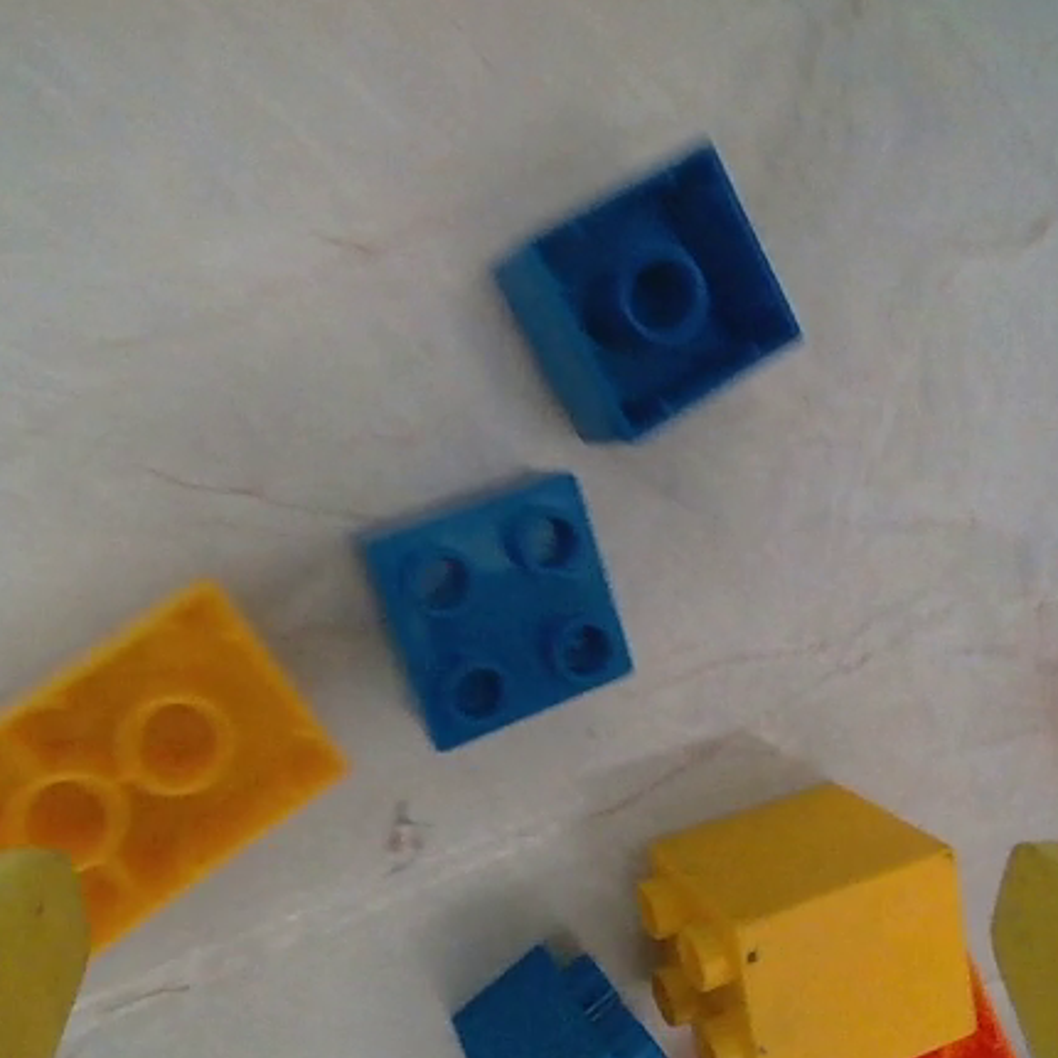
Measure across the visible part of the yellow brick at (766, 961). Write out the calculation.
True span ~ 5.0 cm
Edges: (659, 997), (957, 898)
Apparent span = sqrt((957 - 659)**2 + (997 - 898)**2) = 314 px
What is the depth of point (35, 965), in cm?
8.6
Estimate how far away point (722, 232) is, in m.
0.137
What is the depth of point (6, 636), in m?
0.134
